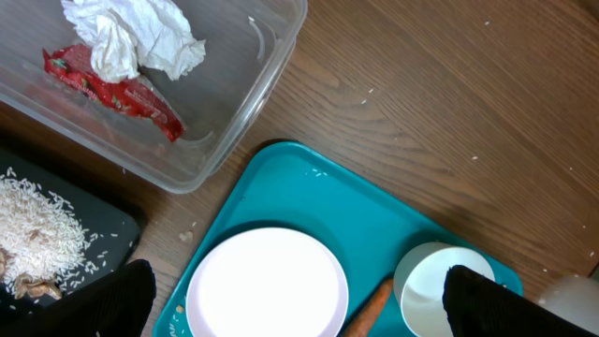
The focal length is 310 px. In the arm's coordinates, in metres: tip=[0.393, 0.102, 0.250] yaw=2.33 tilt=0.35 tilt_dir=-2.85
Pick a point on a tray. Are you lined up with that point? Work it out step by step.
Tray: pixel (298, 193)
Spot straight below the gripper: (263, 165)
Offset right in the picture ≈ 0.039 m
Offset up in the picture ≈ -0.033 m
Picture right, in the arm's axes = (cos(yaw), sin(yaw)) = (cos(2.33), sin(2.33)) = (-0.688, 0.725)
Picture up, in the arm's axes = (-sin(yaw), cos(yaw)) = (-0.725, -0.688)
Move = offset right * picture right + offset up * picture up = 0.039 * (-0.688, 0.725) + (-0.033) * (-0.725, -0.688) = (-0.003, 0.051) m
New position = tip + move = (0.393, 0.102) + (-0.003, 0.051) = (0.390, 0.153) m
Length of the move = sqrt((-0.003)^2 + 0.051^2) = 0.051 m
Lined up (within 0.02 m)? 0.051 >= 0.02, so no
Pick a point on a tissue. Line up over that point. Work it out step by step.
Tissue: pixel (134, 31)
Spot straight below the gripper: (263, 165)
Offset right in the picture ≈ -0.117 m
Offset up in the picture ≈ 0.127 m
Picture right, in the arm's axes = (cos(yaw), sin(yaw)) = (cos(2.33), sin(2.33)) = (-0.688, 0.725)
Picture up, in the arm's axes = (-sin(yaw), cos(yaw)) = (-0.725, -0.688)
Move = offset right * picture right + offset up * picture up = -0.117 * (-0.688, 0.725) + 0.127 * (-0.725, -0.688) = (-0.012, -0.172) m
New position = tip + move = (0.393, 0.102) + (-0.012, -0.172) = (0.381, -0.070) m
Length of the move = sqrt((-0.012)^2 + (-0.172)^2) = 0.172 m
Lined up to begin with (within 0.02 m)? 0.172 >= 0.02, so no
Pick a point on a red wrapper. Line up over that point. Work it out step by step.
Red wrapper: pixel (125, 96)
Spot straight below the gripper: (263, 165)
Offset right in the picture ≈ -0.130 m
Offset up in the picture ≈ 0.071 m
Picture right, in the arm's axes = (cos(yaw), sin(yaw)) = (cos(2.33), sin(2.33)) = (-0.688, 0.725)
Picture up, in the arm's axes = (-sin(yaw), cos(yaw)) = (-0.725, -0.688)
Move = offset right * picture right + offset up * picture up = -0.130 * (-0.688, 0.725) + 0.071 * (-0.725, -0.688) = (0.038, -0.143) m
New position = tip + move = (0.393, 0.102) + (0.038, -0.143) = (0.431, -0.041) m
Length of the move = sqrt(0.038^2 + (-0.143)^2) = 0.148 m
Lined up to begin with (within 0.02 m)? 0.148 >= 0.02, so no
